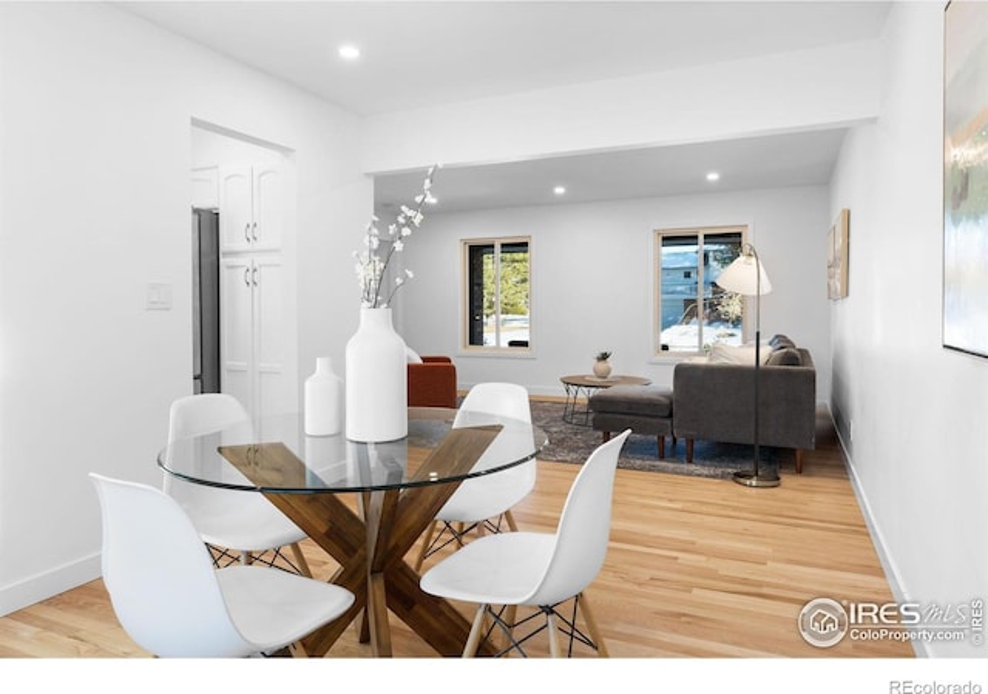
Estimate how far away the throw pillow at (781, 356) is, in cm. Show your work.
Endpoints: (765, 361), (801, 363)
True size ≈ 25.5 cm
Apparent size = √((801 − 765)² + (363 − 361)²) = 36 px
Focal length ≈ 680 px
Depth = focal length × true size / apparent size = 680 × 25.5 / 36 = 481.7 cm
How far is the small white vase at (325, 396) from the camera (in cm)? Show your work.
Endpoints: (322, 357), (322, 436)
True size ≈ 26.4 cm
Apparent size = 436 − 357 = 79 px
Depth = focal length × true size / apparent size = 680 × 26.4 / 79 = 227.2 cm
